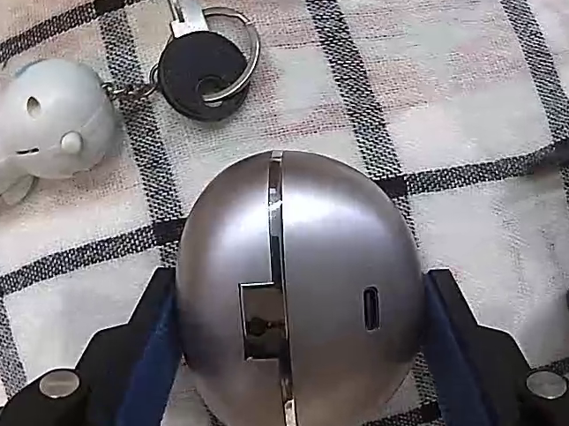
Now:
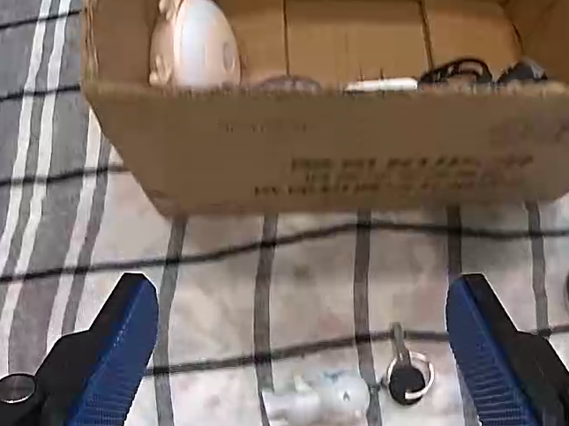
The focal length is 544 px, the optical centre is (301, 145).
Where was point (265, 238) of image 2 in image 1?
out of view
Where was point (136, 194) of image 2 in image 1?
out of view
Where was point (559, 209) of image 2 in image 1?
out of view
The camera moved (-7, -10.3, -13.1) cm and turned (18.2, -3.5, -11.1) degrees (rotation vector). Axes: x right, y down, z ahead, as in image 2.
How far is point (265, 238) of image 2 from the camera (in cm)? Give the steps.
Same point in image 1: out of view, so can't triangulate
Estimated depth ≈ 29.0 cm
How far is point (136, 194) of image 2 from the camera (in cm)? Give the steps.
Same point in image 1: out of view, so can't triangulate
Estimated depth ≈ 29.5 cm
